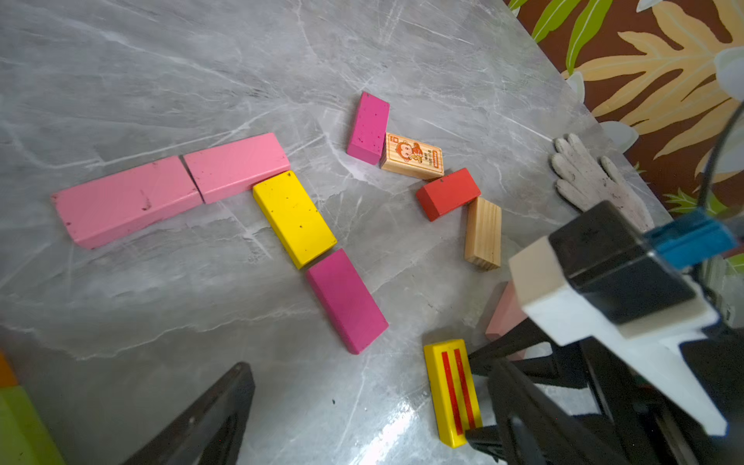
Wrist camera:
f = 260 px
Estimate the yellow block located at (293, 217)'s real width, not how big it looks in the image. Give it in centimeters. Close to 3.2cm.
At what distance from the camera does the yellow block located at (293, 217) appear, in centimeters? Its depth is about 17.7cm.
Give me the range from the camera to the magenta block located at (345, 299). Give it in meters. About 0.172m from the camera.
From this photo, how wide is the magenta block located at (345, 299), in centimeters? Just about 3.0cm.
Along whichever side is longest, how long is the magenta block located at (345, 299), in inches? 2.4in, roughly.
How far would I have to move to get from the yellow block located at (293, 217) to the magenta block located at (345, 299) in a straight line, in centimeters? It's about 6.2cm.
